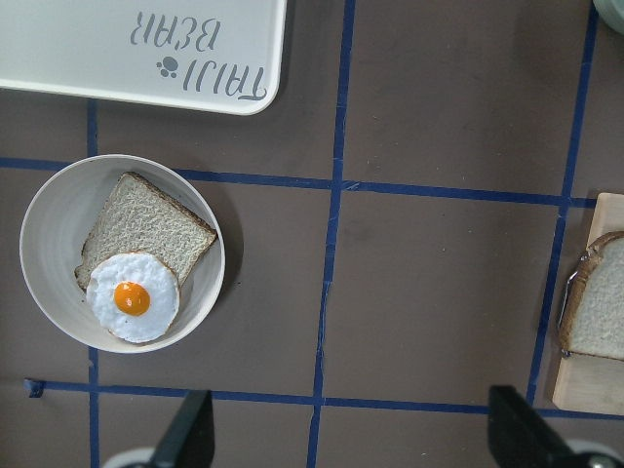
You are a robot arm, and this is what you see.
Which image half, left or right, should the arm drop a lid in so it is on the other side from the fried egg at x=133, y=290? Right
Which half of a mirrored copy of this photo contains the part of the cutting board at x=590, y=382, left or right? Left
